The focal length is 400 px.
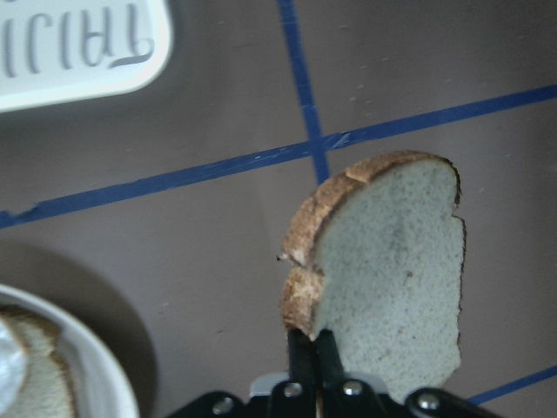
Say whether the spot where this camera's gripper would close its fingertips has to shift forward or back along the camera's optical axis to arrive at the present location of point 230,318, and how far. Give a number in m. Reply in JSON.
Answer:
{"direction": "forward", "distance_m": 0.115}

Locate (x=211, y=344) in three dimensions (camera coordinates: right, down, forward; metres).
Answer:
(-0.047, 0.092, 0.276)

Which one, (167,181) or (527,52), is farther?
(527,52)

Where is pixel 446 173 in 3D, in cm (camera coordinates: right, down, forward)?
(6.6, -1.4, 16.1)

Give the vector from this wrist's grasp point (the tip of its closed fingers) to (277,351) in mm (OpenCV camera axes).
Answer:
(-14, 44, 128)

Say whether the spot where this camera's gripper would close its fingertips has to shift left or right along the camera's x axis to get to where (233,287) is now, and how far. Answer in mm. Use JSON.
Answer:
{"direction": "left", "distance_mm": 43}

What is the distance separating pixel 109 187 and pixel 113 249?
0.039 m

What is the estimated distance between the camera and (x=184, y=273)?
0.263 m

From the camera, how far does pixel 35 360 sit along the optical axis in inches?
9.33

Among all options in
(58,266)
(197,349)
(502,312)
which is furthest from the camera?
(502,312)

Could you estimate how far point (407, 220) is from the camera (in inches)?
6.11

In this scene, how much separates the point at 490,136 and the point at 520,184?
4.6cm

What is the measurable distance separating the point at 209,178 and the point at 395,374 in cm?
15.3

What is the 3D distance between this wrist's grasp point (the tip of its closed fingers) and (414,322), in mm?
48

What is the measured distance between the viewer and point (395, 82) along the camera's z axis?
10.48 inches

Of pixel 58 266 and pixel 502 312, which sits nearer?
pixel 58 266

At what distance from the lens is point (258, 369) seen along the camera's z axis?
28.8 cm

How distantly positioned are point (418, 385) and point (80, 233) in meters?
0.203

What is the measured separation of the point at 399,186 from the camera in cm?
14.9

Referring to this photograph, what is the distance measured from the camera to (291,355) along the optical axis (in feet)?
0.451

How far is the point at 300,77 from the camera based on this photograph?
0.829ft

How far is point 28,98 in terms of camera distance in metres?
0.221

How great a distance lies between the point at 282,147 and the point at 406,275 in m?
0.127

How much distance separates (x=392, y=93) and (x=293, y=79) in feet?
0.223

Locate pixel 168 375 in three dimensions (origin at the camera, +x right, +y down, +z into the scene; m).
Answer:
(-0.076, 0.113, 0.274)

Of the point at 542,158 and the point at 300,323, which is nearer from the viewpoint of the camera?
the point at 300,323

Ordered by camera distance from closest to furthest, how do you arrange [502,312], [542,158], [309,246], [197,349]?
[309,246] → [197,349] → [542,158] → [502,312]
